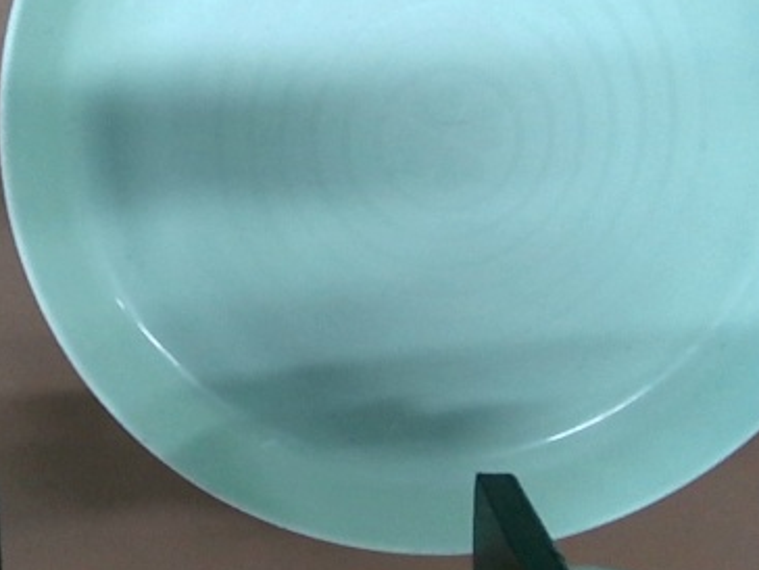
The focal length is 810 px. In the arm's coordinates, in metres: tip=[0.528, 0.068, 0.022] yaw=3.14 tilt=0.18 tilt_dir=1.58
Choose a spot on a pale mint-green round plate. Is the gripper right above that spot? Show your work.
Pale mint-green round plate: pixel (463, 59)
Where the gripper would land: (244, 410)
Error right in the picture ≈ 0.051 m
Error up in the picture ≈ 0.084 m
Picture right, in the arm's axes = (cos(yaw), sin(yaw)) = (cos(3.14), sin(3.14)) = (-1.000, 0.002)
Picture up, in the arm's axes = (-sin(yaw), cos(yaw)) = (-0.002, -1.000)
Move = error right · picture right + error up · picture up = 0.051 · (-1.000, 0.002) + 0.084 · (-0.002, -1.000) = (-0.051, -0.084) m
New position = tip + move = (0.528, 0.068) + (-0.051, -0.084) = (0.477, -0.016) m
Distance to move = √((-0.051)² + (-0.084)²) = 0.098 m
Lined up (within 0.02 m)? 0.098 ≥ 0.02, so no
